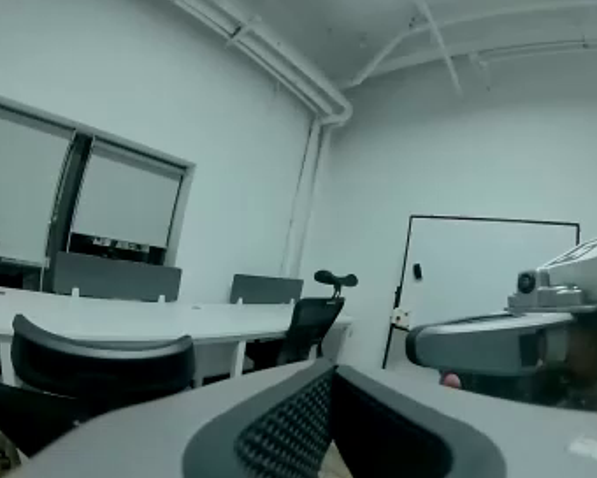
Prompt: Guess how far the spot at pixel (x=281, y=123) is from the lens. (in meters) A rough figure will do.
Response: 2.6 m

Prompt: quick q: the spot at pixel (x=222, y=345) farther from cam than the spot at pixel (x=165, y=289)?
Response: yes

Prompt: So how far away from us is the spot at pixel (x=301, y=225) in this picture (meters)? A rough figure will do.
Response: 2.8 m

